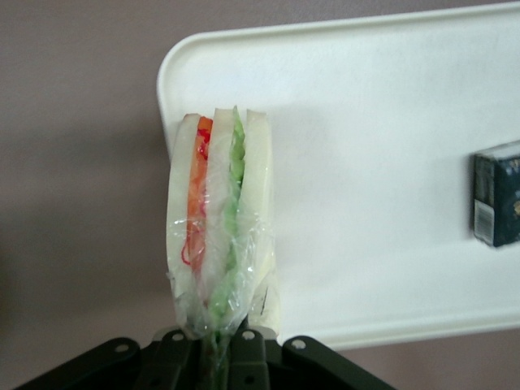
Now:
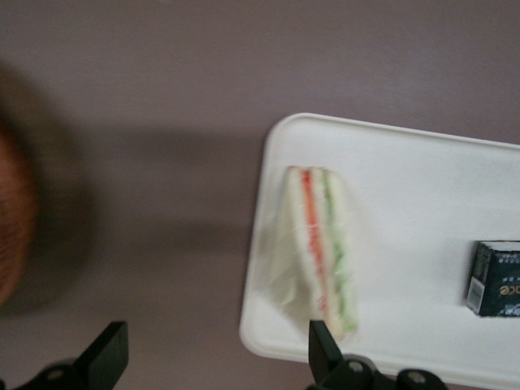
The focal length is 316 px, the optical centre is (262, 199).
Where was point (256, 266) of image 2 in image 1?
hidden
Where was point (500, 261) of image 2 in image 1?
[508, 171]
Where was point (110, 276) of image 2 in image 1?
[25, 319]
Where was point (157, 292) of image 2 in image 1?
[92, 322]
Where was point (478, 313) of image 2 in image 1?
[493, 244]
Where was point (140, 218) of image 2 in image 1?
[33, 237]
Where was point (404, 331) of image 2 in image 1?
[406, 287]
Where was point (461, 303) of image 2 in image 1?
[468, 237]
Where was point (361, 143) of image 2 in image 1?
[288, 60]
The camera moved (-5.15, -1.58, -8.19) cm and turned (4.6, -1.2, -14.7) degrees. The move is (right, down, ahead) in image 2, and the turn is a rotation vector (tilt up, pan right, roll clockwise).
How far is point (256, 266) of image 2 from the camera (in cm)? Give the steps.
In image 1: hidden, so can't triangulate
Estimated depth: about 33.6 cm
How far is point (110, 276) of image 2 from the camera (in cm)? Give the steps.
In image 1: (25, 319)
Lens distortion: small
Without the rotation = (25, 319) rotated by (-4.6, 1.2, 14.7) degrees = (3, 281)
Shift in x = 3 - 110 = -107 px
Pixels from centre = 3 - 262 = -259 px
Depth = (focal length * move right - pixels from centre * move ahead) / shift = (316 * (-5.15) - (-259) * (-8.19)) / (-107) = (-1627.4 - 2121.21) / (-107) = -3748.61 / (-107) = 35.0 cm
